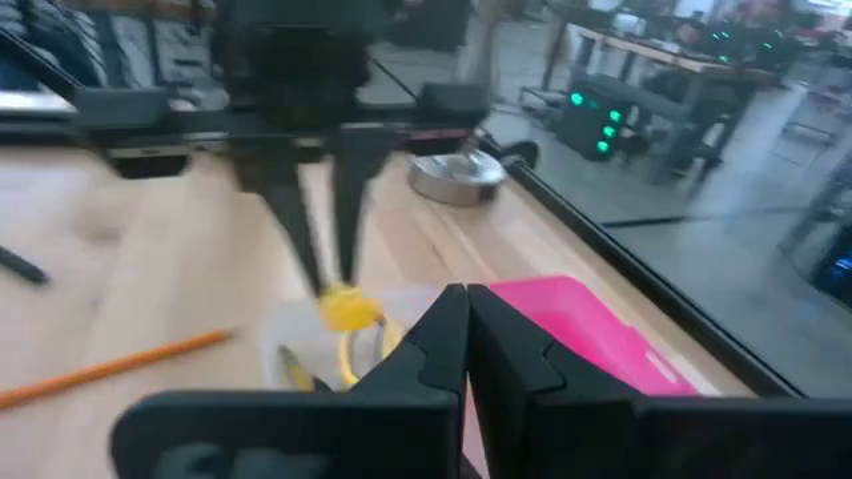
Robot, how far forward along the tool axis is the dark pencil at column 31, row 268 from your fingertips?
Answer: 20.4 cm forward.
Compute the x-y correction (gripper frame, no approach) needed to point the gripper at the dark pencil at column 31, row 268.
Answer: It's 31.5 cm to the left and 8.2 cm down.
